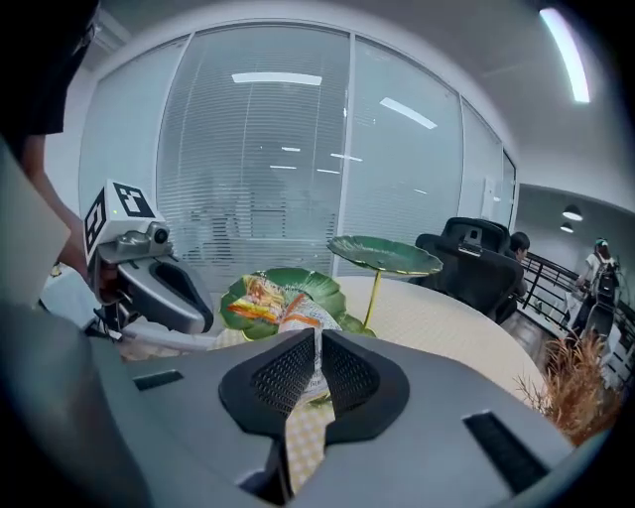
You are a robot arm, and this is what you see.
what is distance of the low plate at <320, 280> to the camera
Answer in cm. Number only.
30.2
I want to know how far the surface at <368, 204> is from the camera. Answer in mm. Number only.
849
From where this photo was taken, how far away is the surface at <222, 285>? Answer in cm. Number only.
85.4
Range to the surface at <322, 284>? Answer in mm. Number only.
292
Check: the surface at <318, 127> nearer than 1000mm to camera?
Yes.
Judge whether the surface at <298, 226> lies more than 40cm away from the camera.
Yes.
